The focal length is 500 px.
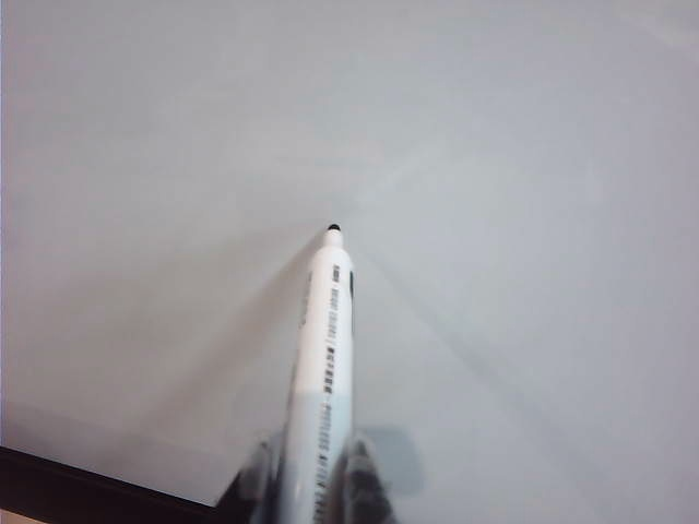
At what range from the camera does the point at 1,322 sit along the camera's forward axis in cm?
25.2
